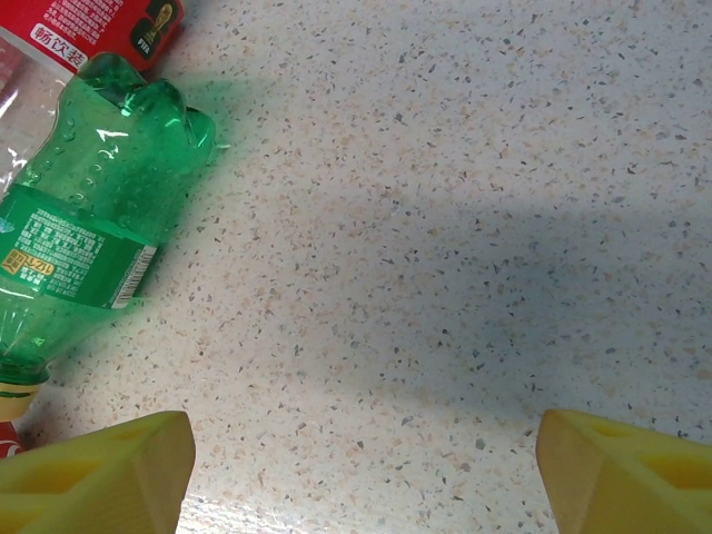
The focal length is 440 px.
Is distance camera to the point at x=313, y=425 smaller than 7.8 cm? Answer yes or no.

No.

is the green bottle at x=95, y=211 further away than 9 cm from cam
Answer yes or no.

Yes.

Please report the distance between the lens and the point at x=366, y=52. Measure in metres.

0.214 m.

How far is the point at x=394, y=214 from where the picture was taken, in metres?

0.192 m.

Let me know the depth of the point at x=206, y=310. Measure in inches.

8.1 in.

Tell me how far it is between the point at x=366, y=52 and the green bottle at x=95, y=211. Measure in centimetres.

14.4 cm.

